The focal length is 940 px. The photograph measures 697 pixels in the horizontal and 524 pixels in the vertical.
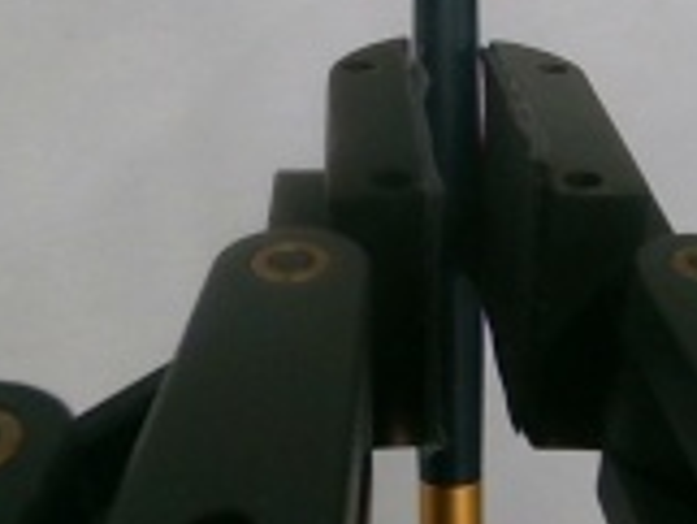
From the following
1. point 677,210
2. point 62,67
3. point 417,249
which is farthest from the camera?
point 677,210

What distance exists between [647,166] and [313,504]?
0.494 feet

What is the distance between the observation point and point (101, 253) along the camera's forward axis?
0.161 m

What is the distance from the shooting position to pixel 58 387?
0.515 feet

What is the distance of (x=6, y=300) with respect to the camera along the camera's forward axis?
6.15 inches

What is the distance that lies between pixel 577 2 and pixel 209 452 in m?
0.154

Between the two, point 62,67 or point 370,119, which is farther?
point 62,67

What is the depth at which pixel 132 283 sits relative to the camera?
0.161 m

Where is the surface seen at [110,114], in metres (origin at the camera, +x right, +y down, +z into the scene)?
(-0.041, -0.026, 0.163)

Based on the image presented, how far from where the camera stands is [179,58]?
6.56 inches

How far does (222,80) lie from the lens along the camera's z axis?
0.168 m

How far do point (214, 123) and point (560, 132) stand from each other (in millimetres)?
89

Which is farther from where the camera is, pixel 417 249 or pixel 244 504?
pixel 417 249

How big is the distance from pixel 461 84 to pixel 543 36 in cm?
8.8

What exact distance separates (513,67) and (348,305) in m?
0.045

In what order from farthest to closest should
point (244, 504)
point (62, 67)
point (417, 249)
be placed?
point (62, 67) → point (417, 249) → point (244, 504)

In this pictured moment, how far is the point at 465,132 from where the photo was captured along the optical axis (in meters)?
0.106

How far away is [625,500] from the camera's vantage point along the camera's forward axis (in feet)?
0.275

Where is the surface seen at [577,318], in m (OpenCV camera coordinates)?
(0.021, 0.005, 0.087)

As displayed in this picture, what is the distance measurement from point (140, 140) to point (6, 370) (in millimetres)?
44

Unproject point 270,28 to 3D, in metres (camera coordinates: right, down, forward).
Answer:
(-0.014, -0.043, 0.171)

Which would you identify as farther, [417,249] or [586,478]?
[586,478]

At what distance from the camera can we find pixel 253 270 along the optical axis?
7.8cm
